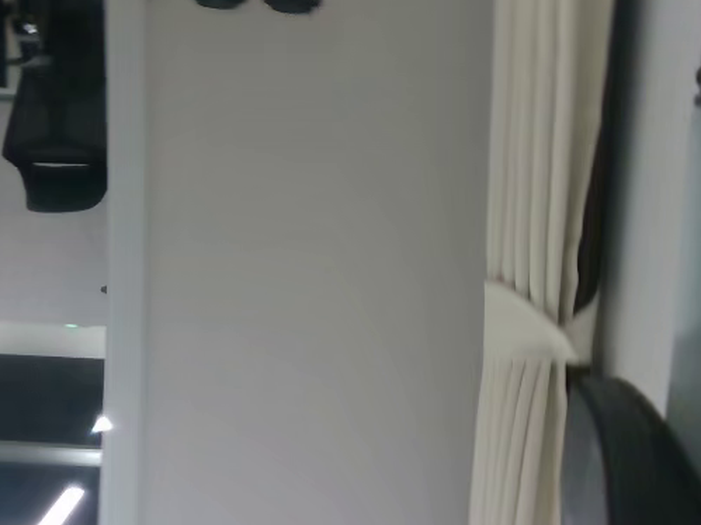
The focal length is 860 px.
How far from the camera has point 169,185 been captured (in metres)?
1.483

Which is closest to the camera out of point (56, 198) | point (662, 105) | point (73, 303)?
point (662, 105)

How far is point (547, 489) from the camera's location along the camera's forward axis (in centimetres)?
130.8

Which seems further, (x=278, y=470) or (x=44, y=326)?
(x=44, y=326)

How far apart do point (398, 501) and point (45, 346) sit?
5.123 metres

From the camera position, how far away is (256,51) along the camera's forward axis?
4.756 feet

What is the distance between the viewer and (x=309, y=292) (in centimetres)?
150.3

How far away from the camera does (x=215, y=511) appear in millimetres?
1558

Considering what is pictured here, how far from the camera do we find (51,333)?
20.107 ft

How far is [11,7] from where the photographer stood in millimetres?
2873

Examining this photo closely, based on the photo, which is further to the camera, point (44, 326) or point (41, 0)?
point (44, 326)

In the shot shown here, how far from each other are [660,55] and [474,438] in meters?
0.745

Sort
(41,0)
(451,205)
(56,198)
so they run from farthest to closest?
(56,198) → (41,0) → (451,205)

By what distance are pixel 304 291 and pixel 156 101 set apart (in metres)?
0.412

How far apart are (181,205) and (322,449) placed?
1.636ft

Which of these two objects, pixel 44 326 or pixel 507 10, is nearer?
pixel 507 10

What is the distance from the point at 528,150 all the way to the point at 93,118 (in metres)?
2.791

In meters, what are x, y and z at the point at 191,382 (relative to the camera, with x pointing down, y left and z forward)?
(0.213, 0.281, 1.529)

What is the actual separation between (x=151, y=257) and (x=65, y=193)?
2.561 metres

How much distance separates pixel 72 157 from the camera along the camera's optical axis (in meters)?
3.770

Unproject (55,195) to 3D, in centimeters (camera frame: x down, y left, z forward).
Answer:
(-30.0, 132.0, 385.3)

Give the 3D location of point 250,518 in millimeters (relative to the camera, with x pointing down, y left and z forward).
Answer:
(460, 179, 1558)

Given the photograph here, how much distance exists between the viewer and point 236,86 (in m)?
1.459
